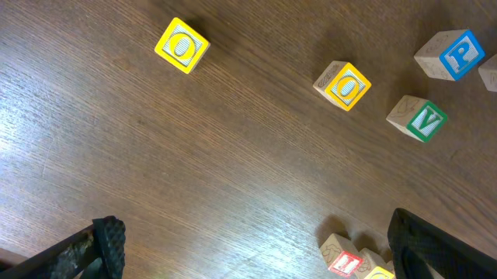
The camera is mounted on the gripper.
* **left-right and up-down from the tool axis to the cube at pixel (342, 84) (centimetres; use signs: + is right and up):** 8.0, 2.1
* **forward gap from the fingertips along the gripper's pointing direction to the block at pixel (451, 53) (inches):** 5.9
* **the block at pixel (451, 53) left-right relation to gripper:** right
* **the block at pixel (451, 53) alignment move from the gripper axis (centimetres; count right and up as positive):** 17.2, 4.5
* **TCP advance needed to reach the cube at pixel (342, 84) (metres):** 0.141
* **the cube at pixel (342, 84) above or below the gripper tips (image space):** above
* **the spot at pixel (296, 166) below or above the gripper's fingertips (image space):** above
